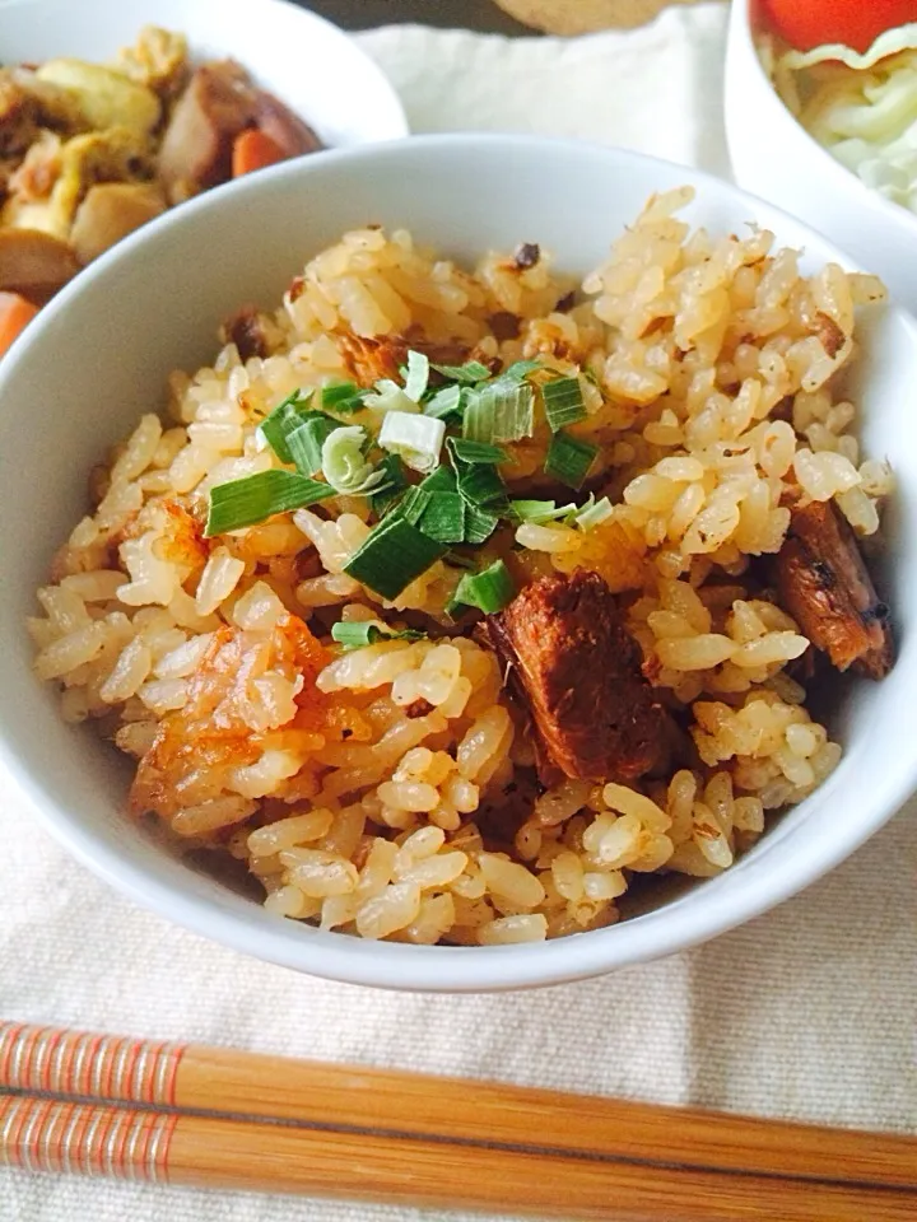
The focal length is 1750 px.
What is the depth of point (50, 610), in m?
0.214
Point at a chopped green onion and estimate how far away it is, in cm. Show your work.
Pixel: (260, 499)
Opposite edges: (208, 513), (326, 484)
Size in the image = √((326 − 208)² + (513 − 484)²) = 122 px
Actual size ≈ 1.5 cm
Distance = focal length × actual size ÷ size in the image = 1750 × 1.5 ÷ 122 = 21.5 cm
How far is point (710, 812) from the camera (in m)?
0.202
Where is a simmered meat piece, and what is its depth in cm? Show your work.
Pixel: (581, 680)
Opposite edges: (533, 583), (634, 779)
Size in the image = √((634 − 533)² + (779 − 583)²) = 220 px
Actual size ≈ 2.5 cm
Distance = focal length × actual size ÷ size in the image = 1750 × 2.5 ÷ 220 = 19.9 cm
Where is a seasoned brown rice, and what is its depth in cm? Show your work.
Pixel: (437, 710)
Opposite edges: (131, 793), (876, 297)
Size in the image = √((876 − 131)² + (793 − 297)²) = 895 px
Actual size ≈ 10.8 cm
Distance = focal length × actual size ÷ size in the image = 1750 × 10.8 ÷ 895 = 21.1 cm
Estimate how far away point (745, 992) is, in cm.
22.1
